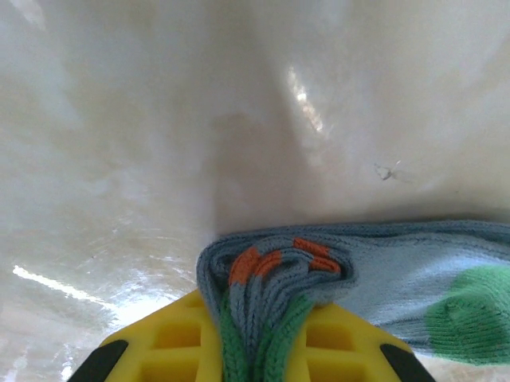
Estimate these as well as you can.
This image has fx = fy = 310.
(1) The sock located at (427, 282), relative to the gripper: left side or right side? Answer in JSON.
Solution: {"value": "right"}
